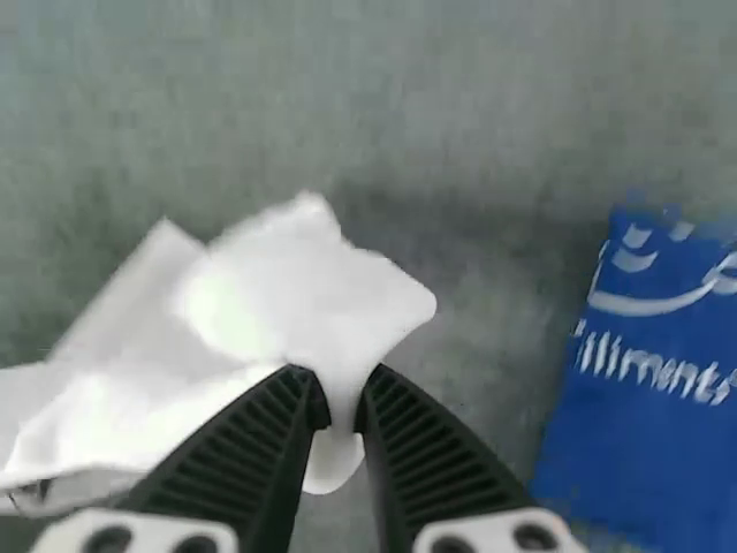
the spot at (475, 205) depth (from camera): 32 cm
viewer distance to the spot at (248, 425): 10 cm
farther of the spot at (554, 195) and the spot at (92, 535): The spot at (554, 195)
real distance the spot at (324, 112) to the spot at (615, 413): 24 cm
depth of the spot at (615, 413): 26 cm
